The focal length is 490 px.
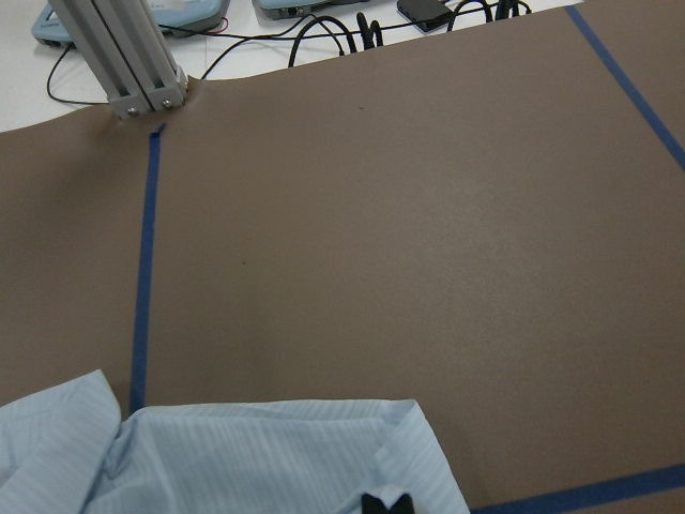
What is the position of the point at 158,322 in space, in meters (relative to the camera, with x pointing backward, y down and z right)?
(-0.340, 0.046, -0.127)

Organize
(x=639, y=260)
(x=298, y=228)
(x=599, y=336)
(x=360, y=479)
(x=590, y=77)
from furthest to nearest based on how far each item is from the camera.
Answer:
(x=590, y=77)
(x=298, y=228)
(x=639, y=260)
(x=599, y=336)
(x=360, y=479)

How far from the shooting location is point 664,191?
34.4 cm

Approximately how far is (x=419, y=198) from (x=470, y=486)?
7.78 inches

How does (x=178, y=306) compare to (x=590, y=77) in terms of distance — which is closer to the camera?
(x=178, y=306)

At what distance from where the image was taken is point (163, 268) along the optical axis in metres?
0.36

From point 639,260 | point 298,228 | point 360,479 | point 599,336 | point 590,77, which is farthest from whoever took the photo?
point 590,77

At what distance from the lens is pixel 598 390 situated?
0.28 meters

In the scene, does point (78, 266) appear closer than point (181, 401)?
No

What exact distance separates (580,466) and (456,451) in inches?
2.49

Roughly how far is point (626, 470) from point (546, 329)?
0.08 metres

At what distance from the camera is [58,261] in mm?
381

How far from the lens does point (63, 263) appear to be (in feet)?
1.25

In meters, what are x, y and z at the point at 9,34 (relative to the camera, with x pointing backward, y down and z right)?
(-0.797, -0.358, -0.543)

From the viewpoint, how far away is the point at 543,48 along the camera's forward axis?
44.4 centimetres

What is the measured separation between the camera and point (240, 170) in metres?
0.41

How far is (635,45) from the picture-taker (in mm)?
430

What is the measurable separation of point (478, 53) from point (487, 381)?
1.013 ft

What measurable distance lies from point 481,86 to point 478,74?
1.6cm

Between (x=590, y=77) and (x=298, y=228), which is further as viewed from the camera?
(x=590, y=77)

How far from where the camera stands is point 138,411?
0.990 feet

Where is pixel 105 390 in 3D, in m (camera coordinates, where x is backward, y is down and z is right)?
(-0.310, 0.085, -0.149)

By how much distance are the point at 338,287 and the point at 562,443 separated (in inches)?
6.33
